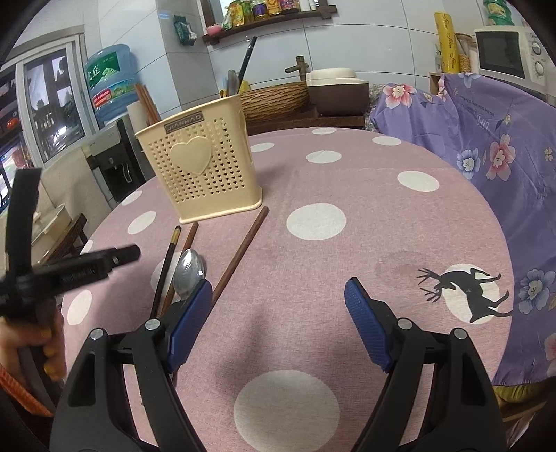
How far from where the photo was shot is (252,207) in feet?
0.971

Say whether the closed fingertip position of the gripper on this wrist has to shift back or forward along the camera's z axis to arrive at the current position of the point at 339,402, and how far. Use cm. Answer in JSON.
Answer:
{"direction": "back", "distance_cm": 3.0}

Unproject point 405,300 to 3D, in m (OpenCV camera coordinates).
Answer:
(0.105, 0.063, 0.146)

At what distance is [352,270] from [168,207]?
340 mm

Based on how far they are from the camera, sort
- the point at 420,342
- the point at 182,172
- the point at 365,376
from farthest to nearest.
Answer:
the point at 182,172
the point at 365,376
the point at 420,342

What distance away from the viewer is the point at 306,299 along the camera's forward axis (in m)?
0.172

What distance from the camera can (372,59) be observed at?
32.20 inches

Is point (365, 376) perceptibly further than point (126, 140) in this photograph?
No

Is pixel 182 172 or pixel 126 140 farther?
pixel 126 140

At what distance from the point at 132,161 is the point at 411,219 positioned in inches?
40.21

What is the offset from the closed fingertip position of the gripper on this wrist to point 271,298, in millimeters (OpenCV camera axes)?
(-8, 28, 51)

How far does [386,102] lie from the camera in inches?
24.30

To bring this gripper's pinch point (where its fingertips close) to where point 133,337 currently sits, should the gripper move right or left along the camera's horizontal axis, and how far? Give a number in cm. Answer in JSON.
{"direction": "left", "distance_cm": 5.6}

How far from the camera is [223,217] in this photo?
0.975 feet

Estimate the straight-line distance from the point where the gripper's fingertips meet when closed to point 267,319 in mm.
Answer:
56

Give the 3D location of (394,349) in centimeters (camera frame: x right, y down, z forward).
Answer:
(4.3, 4.6, 6.0)

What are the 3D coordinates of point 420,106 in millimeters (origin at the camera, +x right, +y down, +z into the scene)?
(502, -418, 545)

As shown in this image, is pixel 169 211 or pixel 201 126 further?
pixel 169 211

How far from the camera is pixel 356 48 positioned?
0.800 m

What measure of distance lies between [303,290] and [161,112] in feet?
3.676

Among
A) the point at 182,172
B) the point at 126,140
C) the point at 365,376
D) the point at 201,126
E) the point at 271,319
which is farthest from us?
the point at 126,140

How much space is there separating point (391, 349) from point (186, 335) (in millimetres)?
81

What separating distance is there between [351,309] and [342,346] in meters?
0.055

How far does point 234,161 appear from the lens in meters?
0.254

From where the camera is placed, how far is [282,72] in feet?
3.237

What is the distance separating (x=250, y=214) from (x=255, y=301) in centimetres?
13.9

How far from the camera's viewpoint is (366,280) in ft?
0.569
